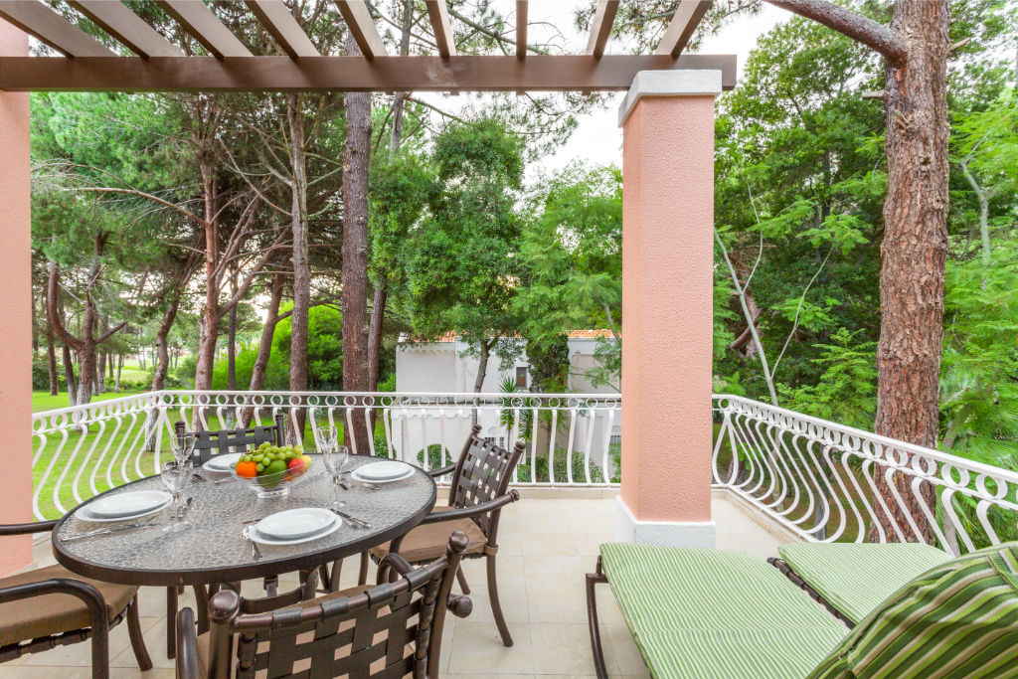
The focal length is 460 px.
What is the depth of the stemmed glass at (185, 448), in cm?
175.9
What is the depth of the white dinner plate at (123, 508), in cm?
154.9
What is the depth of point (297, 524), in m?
1.444
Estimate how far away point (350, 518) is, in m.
1.524
